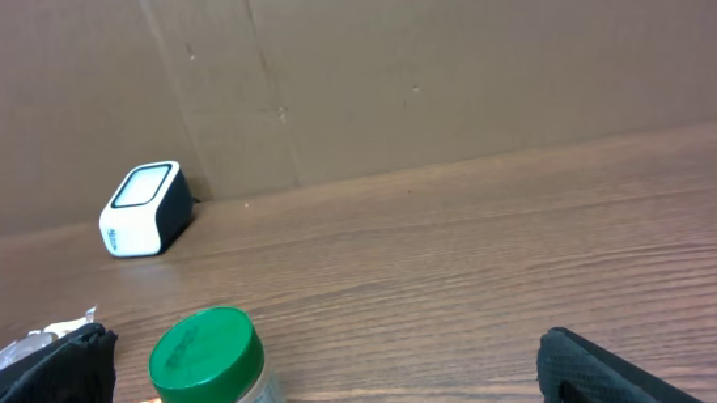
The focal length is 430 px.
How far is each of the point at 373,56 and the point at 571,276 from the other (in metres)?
0.359

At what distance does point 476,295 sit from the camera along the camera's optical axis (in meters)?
0.371

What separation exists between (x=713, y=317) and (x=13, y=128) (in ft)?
2.926

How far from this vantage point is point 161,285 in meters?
0.481

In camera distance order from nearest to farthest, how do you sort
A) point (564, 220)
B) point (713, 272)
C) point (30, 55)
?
point (713, 272) < point (564, 220) < point (30, 55)

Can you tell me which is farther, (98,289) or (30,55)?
(30,55)

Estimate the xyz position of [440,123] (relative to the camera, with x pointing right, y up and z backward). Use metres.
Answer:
(0.114, 0.109, -0.600)

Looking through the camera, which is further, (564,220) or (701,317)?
(564,220)

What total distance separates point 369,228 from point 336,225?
0.144 ft

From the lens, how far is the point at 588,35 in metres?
0.536

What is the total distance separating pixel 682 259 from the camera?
1.184 ft

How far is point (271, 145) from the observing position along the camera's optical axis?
63.0cm

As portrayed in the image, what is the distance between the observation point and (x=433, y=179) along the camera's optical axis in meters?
0.583

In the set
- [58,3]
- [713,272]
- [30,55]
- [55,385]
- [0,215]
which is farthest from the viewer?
[0,215]

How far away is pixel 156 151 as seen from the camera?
2.122 ft

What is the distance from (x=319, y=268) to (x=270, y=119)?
0.866 ft

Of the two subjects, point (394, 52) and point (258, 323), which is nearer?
point (258, 323)

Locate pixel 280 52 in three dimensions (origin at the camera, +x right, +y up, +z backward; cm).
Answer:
(-10.6, 20.1, -56.6)

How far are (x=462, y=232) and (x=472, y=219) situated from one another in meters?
0.029

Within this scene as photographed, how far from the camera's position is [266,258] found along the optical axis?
0.491 metres

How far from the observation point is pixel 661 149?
20.92 inches

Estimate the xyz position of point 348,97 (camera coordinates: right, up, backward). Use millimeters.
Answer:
(-14, 145, -589)

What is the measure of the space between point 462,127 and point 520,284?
288 mm
